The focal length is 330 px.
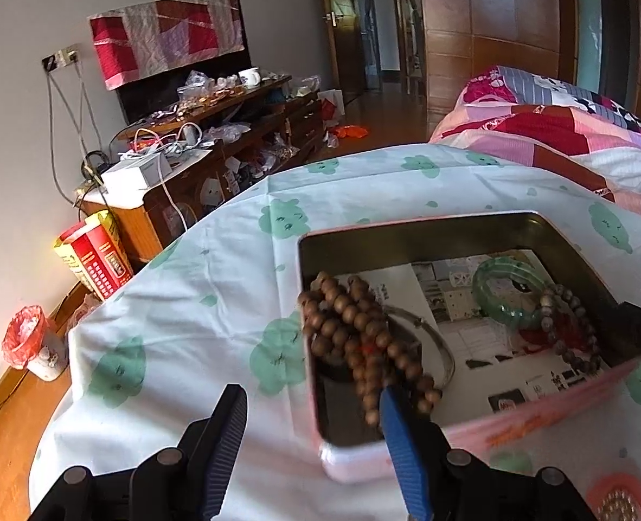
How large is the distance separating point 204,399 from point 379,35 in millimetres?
5196

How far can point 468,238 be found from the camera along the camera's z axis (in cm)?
24.0

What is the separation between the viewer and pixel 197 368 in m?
0.19

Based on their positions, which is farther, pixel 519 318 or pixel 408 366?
pixel 519 318

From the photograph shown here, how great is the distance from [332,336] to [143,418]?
12.1 centimetres

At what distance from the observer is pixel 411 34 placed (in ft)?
11.74

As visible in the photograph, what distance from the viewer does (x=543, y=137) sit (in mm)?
642

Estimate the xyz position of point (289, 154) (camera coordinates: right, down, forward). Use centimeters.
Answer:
(-16.0, -57.3, 173.4)

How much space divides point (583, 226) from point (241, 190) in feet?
4.59

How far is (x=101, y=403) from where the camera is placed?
158mm

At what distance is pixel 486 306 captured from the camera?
204 mm

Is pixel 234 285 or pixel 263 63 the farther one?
pixel 263 63

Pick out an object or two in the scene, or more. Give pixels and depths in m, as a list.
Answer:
- wooden beads (363, 337): 0.145 m

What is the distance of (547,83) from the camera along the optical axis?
3.931ft

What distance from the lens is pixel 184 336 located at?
0.690ft

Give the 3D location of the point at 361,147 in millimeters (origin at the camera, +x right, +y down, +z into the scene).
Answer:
(271, -748, 2096)

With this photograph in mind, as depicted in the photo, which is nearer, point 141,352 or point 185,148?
point 141,352

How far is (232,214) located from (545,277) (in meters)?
0.29
